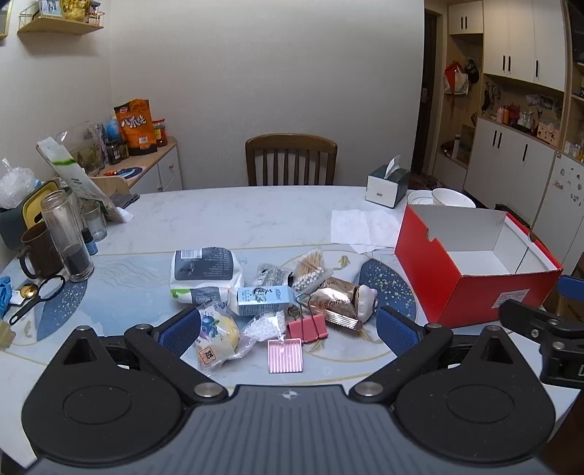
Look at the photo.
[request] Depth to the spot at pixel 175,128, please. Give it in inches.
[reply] 48 inches
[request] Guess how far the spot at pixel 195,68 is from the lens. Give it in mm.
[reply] 1057 millimeters
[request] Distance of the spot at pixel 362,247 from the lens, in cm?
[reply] 54 centimeters
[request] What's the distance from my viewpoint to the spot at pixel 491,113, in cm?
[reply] 189 centimeters
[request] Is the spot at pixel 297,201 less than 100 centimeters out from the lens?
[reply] yes
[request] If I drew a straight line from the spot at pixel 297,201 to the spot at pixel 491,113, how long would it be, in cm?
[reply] 256 centimeters
